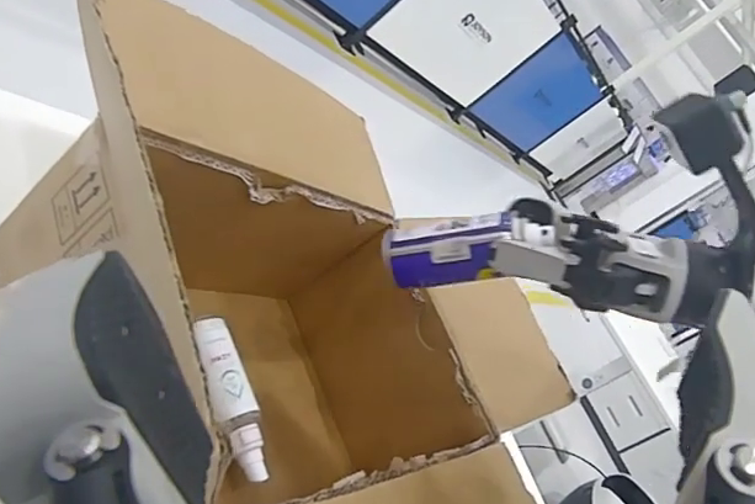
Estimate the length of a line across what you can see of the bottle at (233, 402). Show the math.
Physical size ~ 13.6 cm
Opposite edges: (212, 317), (253, 482)
Size in the image = sqrt((253 - 212)**2 + (482 - 317)**2) = 170 px
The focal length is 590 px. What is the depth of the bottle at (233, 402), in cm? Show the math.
Depth = focal length * physical size / size in the image = 590 * 13.6 / 170 = 47.2 cm
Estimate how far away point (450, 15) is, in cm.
337.7
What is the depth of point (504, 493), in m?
0.444
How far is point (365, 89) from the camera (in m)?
3.114
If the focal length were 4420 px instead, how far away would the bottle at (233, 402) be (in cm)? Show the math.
Depth = focal length * physical size / size in the image = 4420 * 13.6 / 170 = 353.6 cm
